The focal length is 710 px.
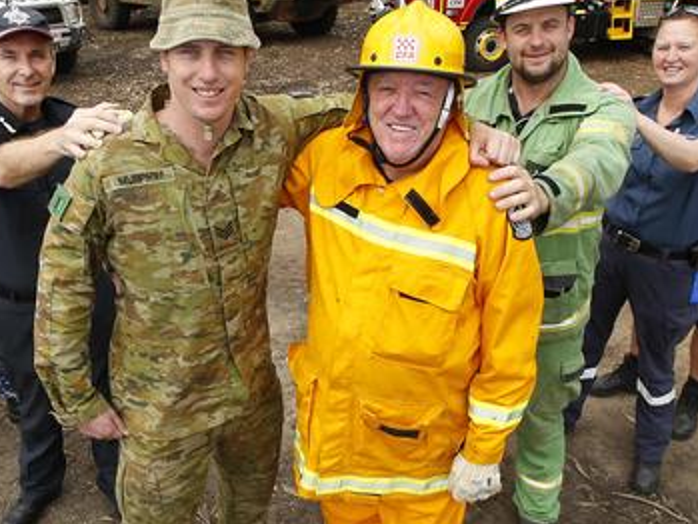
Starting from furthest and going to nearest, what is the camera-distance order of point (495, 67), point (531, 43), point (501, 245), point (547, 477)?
1. point (495, 67)
2. point (547, 477)
3. point (531, 43)
4. point (501, 245)

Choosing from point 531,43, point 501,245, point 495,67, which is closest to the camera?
point 501,245

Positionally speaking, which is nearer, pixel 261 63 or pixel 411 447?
pixel 411 447

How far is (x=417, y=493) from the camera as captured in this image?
7.13 feet

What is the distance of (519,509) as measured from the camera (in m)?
2.96

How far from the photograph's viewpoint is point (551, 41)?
2.43m

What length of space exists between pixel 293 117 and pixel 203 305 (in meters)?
0.65

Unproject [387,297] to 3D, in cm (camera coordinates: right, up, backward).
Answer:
(10, -9, -193)

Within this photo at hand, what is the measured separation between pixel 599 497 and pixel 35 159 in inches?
108

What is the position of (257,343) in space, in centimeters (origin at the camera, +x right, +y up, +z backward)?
(-30, -26, -228)

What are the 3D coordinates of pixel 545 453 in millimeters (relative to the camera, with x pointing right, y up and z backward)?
(763, -741, -2846)

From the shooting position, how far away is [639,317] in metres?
3.11

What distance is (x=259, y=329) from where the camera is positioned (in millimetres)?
2296

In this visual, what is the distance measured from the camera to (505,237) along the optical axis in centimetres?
188

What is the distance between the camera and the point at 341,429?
7.02 feet

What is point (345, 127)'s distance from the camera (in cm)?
208

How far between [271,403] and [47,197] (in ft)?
3.48

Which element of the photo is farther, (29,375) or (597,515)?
(597,515)

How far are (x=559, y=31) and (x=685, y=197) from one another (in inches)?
35.8

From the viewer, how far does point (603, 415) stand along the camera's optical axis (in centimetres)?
382

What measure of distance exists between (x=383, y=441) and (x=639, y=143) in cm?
169

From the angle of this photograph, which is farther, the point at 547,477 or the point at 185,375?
the point at 547,477

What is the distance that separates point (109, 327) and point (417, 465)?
1.26 metres
